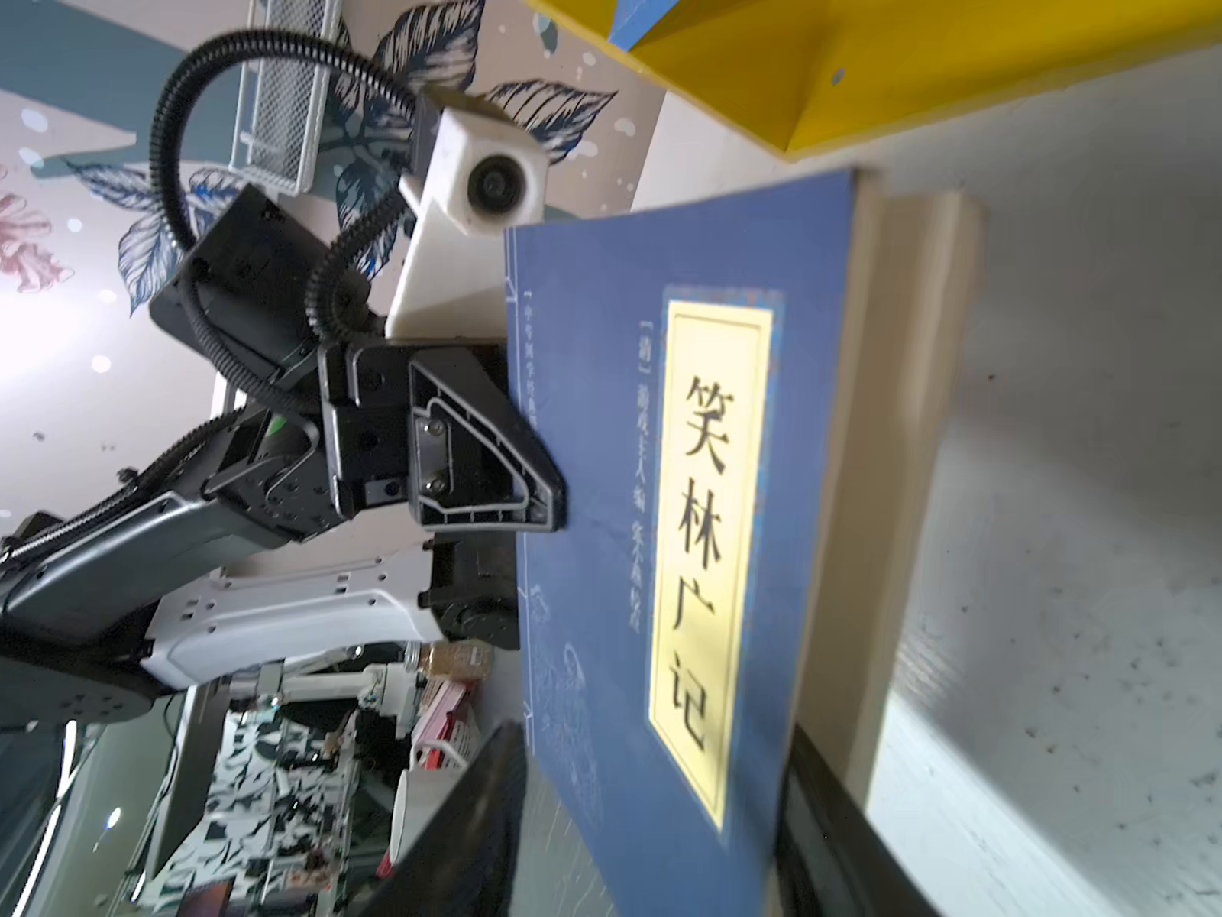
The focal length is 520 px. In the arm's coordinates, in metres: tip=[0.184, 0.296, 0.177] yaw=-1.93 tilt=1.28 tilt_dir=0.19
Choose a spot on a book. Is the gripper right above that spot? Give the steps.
Book: at (733, 338)
Going straight down, the gripper lands at: (710, 744)
Gap right in the picture ≈ 0.045 m
Gap up in the picture ≈ 0.054 m
Picture right, in the arm's axes = (cos(yaw), sin(yaw)) = (cos(-1.93), sin(-1.93)) = (-0.352, -0.936)
Picture up, in the arm's axes = (-sin(yaw), cos(yaw)) = (0.936, -0.352)
Move = gap right × picture right + gap up × picture up = 0.045 × (-0.352, -0.936) + 0.054 × (0.936, -0.352) = (0.035, -0.061) m
Goal = tip + move = (0.184, 0.296) + (0.035, -0.061) = (0.219, 0.235) m
Distance to move = √(0.035² + (-0.061)²) = 0.070 m
Lined up (within 0.02 m)? 0.070 ≥ 0.02, so no
